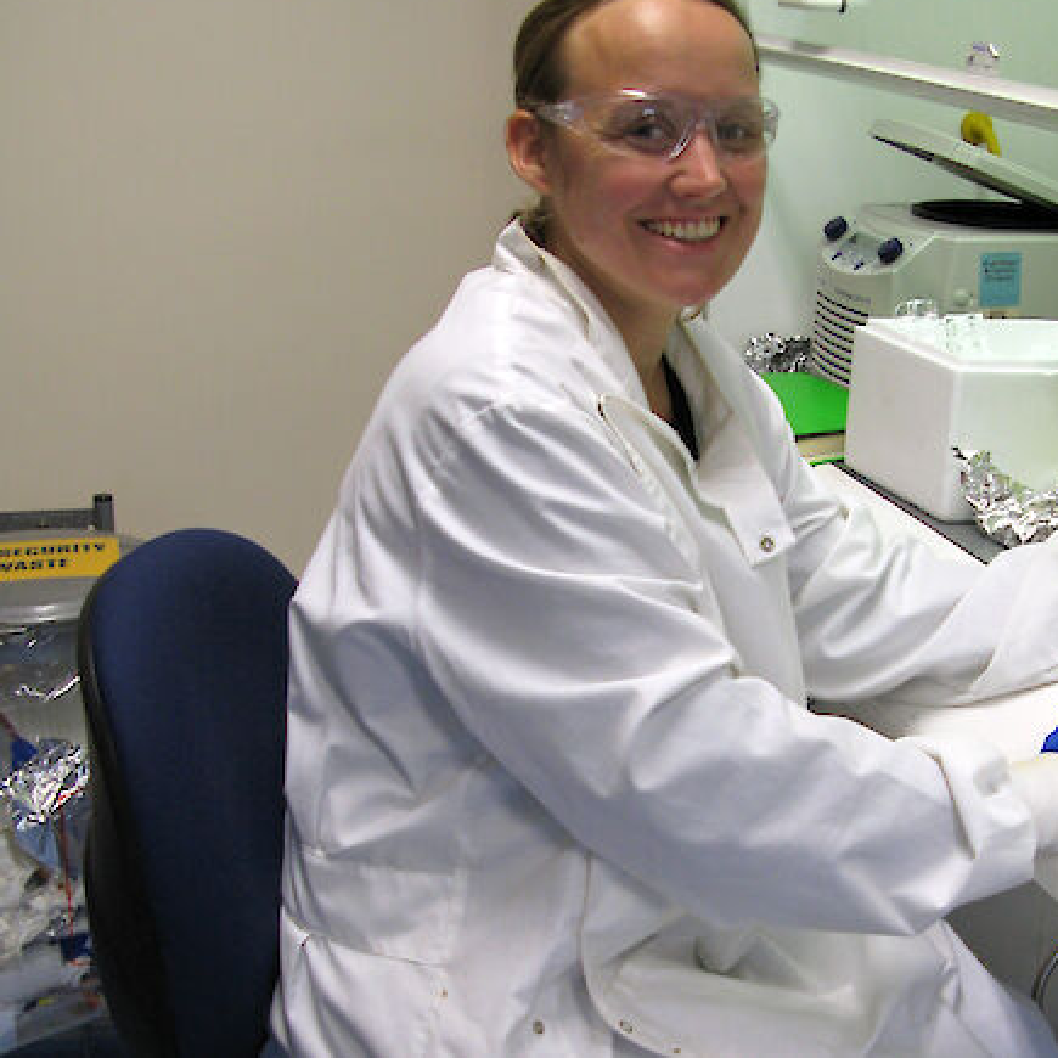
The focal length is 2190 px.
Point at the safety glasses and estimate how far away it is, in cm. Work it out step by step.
Location: (667, 122)
Opposite edges: (529, 110), (774, 130)
Span in the image = √((774 − 529)² + (130 − 110)²) = 246 px
Real span ≈ 16.1 cm
Depth = focal length × real span ÷ span in the image = 2190 × 16.1 ÷ 246 = 143.3 cm
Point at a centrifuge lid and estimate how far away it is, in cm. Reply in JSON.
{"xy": [1003, 176], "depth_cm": 200.0}
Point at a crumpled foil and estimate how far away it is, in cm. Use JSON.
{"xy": [1037, 509], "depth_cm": 170.8}
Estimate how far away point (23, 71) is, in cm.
225.6
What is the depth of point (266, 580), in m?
1.456
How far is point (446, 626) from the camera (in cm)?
130.6
